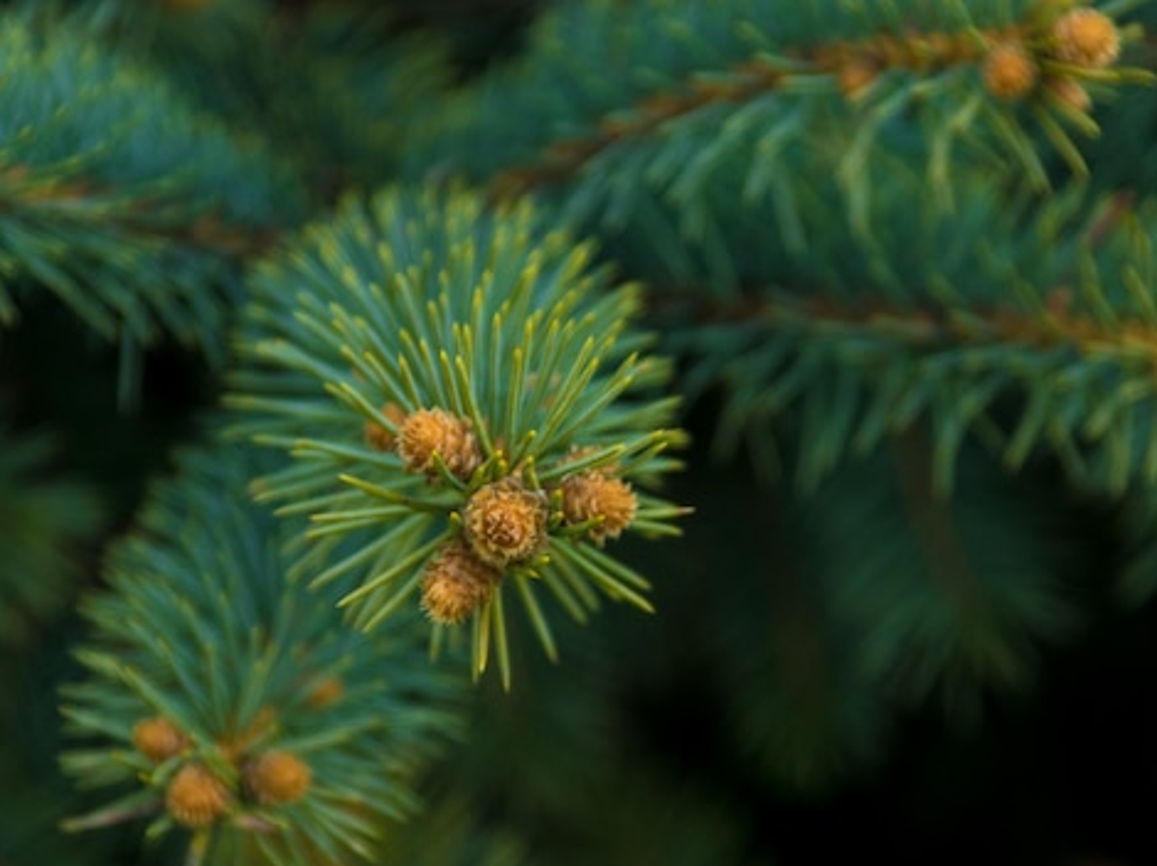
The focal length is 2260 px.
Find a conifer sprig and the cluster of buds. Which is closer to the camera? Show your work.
Conifer sprig: at (806, 57), depth ~ 31.7 cm
Cluster of buds: at (496, 510), depth ~ 25.0 cm
Compare the depths: 25.0 < 31.7
Answer: cluster of buds
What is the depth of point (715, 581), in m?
0.423
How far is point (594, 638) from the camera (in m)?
0.401
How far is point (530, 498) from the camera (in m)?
0.254
